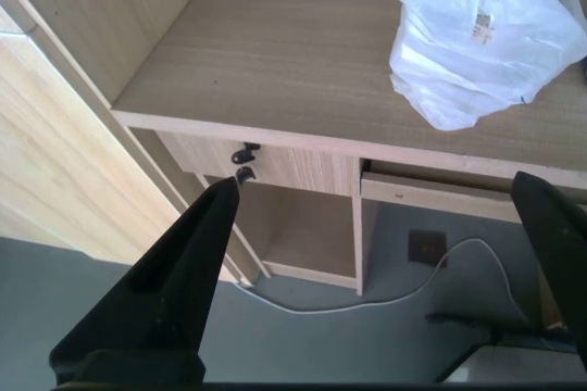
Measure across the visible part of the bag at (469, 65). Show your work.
Real span ≈ 17.8 cm
Endpoints: (390, 65), (567, 65)
Span in pixels = 567 - 390 = 177 px
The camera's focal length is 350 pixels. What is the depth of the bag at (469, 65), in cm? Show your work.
Distance = focal length · real span / span in pixels = 350 · 17.8 / 177 = 35.2 cm
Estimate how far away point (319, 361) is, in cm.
93.6
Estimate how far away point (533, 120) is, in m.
0.403
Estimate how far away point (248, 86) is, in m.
0.455
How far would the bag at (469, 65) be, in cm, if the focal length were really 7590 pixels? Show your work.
Distance = focal length · real span / span in pixels = 7590 · 17.8 / 177 = 763.3 cm
